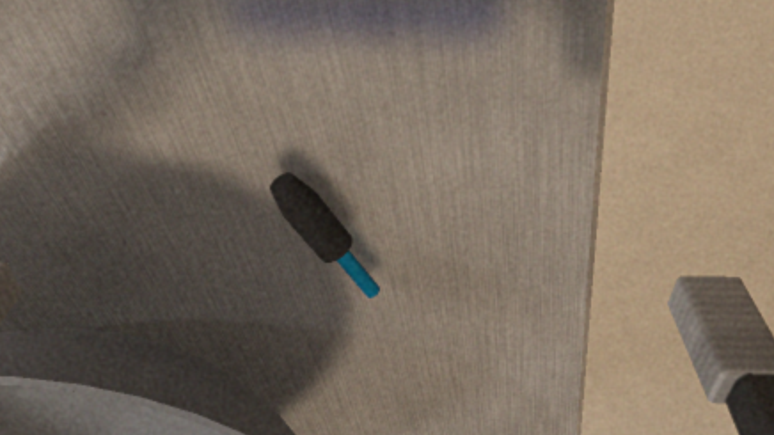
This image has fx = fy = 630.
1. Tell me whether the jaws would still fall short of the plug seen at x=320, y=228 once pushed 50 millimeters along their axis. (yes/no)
No.
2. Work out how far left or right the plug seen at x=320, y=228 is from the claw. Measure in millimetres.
left: 9
